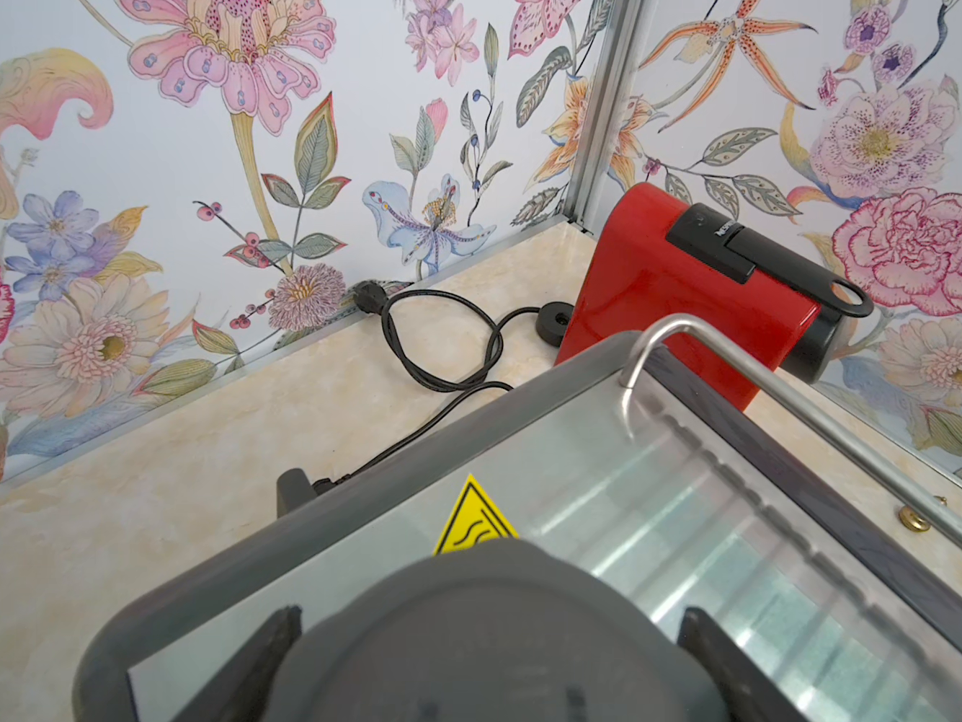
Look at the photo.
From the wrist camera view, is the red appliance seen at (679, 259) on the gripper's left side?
no
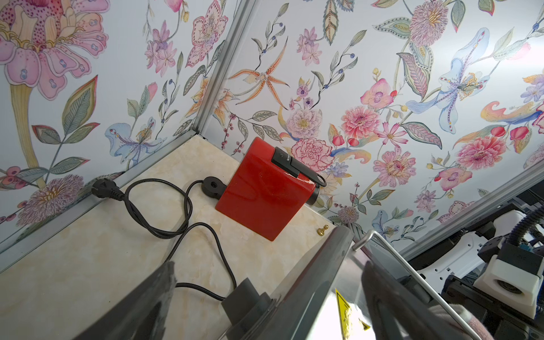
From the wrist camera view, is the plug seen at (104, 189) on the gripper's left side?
yes
